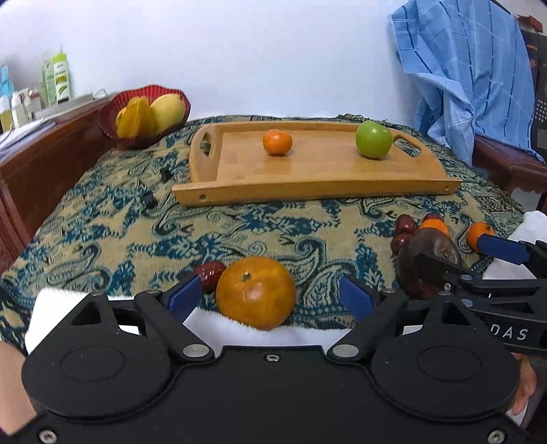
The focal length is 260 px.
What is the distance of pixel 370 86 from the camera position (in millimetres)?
724

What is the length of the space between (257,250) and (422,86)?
827 millimetres

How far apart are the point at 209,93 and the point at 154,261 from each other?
625 mm

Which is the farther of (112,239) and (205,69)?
(205,69)

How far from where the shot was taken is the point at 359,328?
71mm

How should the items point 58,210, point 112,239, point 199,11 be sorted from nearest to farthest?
point 112,239, point 58,210, point 199,11

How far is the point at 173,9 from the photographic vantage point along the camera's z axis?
0.512 meters

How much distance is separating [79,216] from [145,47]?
58.7 cm

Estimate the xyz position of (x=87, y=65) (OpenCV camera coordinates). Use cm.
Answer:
(-58.3, -47.2, 53.8)

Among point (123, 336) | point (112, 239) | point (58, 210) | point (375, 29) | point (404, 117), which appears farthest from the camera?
point (404, 117)

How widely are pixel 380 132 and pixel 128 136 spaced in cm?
45.9

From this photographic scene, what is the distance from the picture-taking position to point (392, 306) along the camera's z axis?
0.082m

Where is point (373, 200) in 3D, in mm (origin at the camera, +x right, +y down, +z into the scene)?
(121, -16, 287)

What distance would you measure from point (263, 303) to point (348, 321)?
0.073 m

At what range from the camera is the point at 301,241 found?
0.235 m

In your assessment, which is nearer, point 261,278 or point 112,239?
point 261,278

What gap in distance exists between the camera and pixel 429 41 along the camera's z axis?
0.567 metres

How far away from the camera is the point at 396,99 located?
75.6 cm

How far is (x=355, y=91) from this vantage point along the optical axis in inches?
28.68

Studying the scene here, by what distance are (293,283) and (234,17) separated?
0.736m

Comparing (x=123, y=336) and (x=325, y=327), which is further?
(x=325, y=327)

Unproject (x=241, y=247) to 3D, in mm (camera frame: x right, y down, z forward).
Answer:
(-26, 29, 223)

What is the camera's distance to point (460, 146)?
55.8cm
